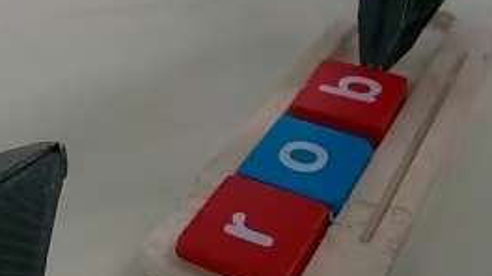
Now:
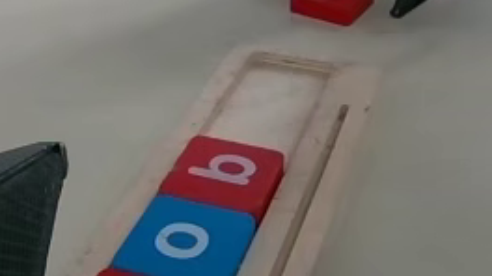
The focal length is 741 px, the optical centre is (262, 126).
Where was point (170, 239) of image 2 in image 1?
[293, 154]
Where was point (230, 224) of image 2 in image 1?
[348, 147]
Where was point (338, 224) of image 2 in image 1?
[449, 160]
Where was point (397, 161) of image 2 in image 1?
out of view
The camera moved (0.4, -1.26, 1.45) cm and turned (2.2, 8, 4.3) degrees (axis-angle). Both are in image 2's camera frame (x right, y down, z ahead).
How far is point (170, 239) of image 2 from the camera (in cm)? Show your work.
Same point in image 1: (293, 154)
Lens distortion: small
Corrected for the turn = (293, 154) rotated by (-2.2, -8, -4.3) degrees = (192, 184)
Shift in y = 184 - 239 = -55 px
Pixels from centre = 184 - 126 = 58 px
Depth = (focal length × move down - pixels from centre × move ahead) / shift = (741 × (-1.26) - 58 × 1.45) / (-55) = (-933.66 - 84.1) / (-55) = -1017.76 / (-55) = 18.5 cm
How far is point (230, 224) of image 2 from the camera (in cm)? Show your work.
Same point in image 1: (348, 147)
Lens distortion: small
Corrected for the turn = (348, 147) rotated by (-2.2, -8, -4.3) degrees = (247, 173)
Shift in y = 173 - 224 = -51 px
Pixels from centre = 173 - 126 = 47 px
Depth = (focal length × move down - pixels from centre × move ahead) / shift = (741 × (-1.26) - 47 × 1.45) / (-51) = (-933.66 - 68.15) / (-51) = -1001.81 / (-51) = 19.6 cm
